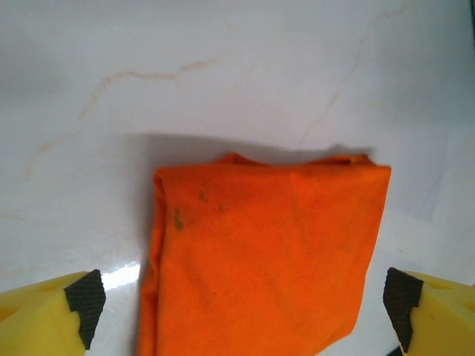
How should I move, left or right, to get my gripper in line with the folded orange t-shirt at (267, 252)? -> right
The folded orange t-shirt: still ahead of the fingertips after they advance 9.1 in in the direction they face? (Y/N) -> N
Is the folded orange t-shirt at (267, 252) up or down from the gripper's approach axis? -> down
